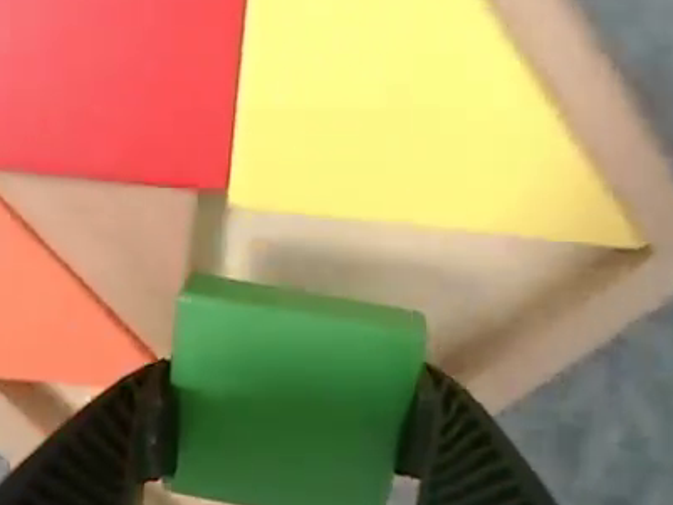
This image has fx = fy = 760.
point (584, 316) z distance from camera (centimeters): 13.9
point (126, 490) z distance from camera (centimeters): 9.5
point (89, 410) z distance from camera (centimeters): 10.5
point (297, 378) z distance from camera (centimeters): 11.5
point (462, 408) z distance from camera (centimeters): 11.3
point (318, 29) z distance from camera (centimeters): 11.4
